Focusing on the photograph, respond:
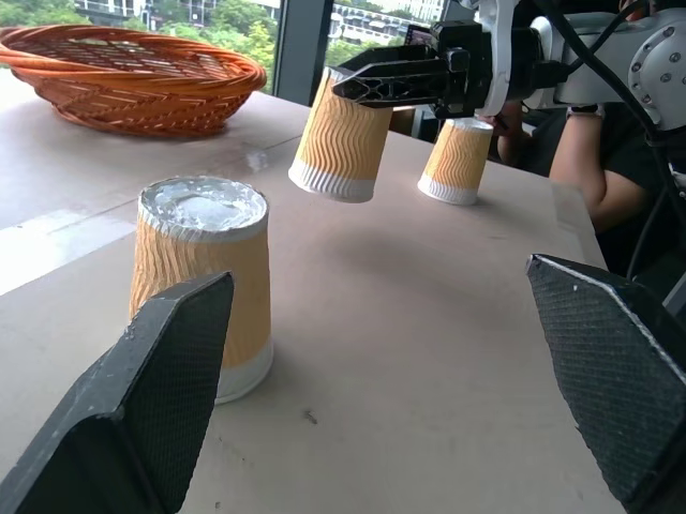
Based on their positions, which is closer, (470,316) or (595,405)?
(595,405)

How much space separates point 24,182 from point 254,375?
0.854 ft

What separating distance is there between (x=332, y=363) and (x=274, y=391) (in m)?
0.036

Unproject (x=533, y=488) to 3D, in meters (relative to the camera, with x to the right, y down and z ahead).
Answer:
(0.082, 0.100, 0.182)

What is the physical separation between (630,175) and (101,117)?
815 millimetres

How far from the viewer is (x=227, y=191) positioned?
0.190m

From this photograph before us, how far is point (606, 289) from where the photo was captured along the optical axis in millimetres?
73

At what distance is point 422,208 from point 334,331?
0.748 feet

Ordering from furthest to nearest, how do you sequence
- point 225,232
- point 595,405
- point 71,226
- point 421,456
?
1. point 71,226
2. point 421,456
3. point 225,232
4. point 595,405

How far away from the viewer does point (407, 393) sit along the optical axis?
0.216m

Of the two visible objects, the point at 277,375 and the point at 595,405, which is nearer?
the point at 595,405

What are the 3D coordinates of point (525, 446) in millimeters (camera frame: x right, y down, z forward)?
(87, 90, 201)

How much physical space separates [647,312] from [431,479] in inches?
5.44

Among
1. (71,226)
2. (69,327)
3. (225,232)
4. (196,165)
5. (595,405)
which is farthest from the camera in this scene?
(196,165)

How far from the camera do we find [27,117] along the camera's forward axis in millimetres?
423

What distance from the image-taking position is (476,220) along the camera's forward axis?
43.8cm

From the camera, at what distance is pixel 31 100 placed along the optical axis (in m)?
0.465

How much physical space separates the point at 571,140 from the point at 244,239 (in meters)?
0.791

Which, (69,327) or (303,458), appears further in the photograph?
(69,327)

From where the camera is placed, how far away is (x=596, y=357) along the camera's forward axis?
0.249 ft

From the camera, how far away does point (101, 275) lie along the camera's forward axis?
24.6cm

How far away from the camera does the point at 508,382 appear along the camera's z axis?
0.236 metres

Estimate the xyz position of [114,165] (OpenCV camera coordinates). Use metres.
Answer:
(-0.203, -0.082, 0.373)
